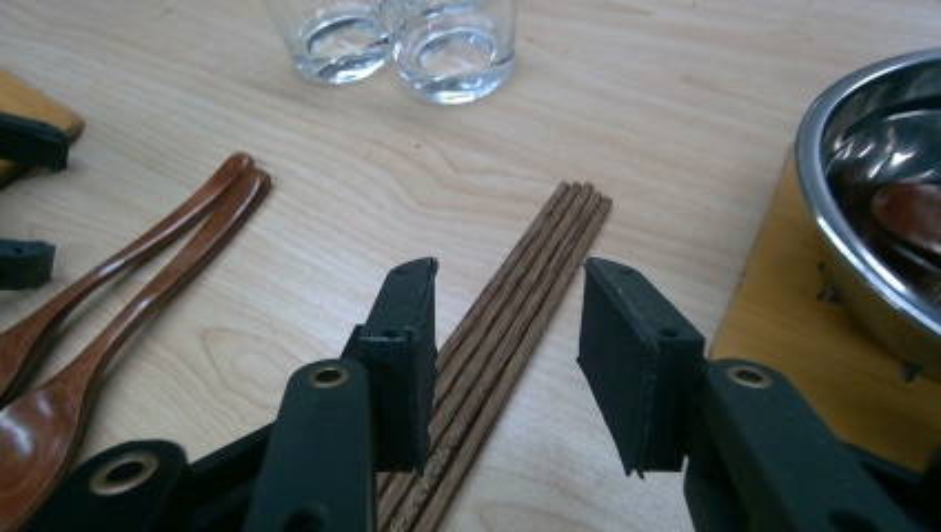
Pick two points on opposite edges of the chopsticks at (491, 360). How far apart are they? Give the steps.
Actual size ≈ 2.8 cm
Edges: (450, 338), (520, 376)
Size in pixels = √((520 − 450)² + (376 − 338)²) = 80 px
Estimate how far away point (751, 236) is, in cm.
18.7
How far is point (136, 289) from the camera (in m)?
0.205
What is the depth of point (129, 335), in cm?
18.5
